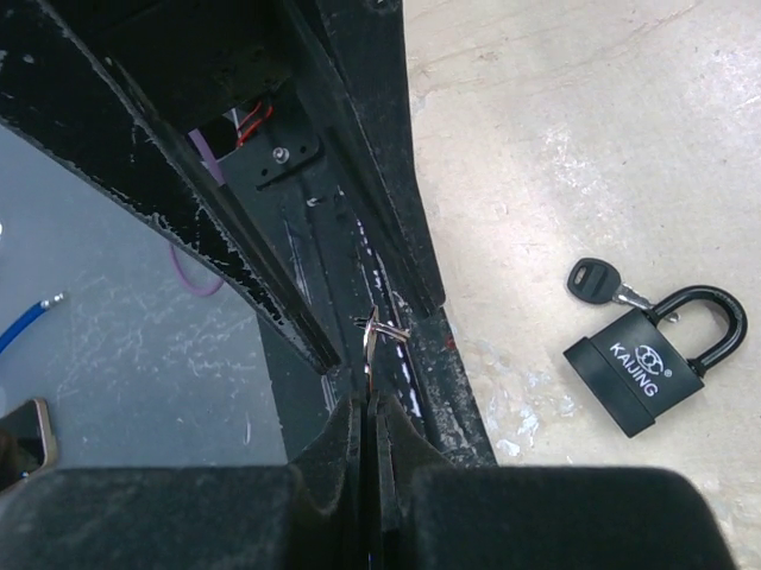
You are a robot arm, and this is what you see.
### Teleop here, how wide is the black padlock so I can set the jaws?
Roughly 5.0 cm

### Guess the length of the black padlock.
Roughly 8.7 cm

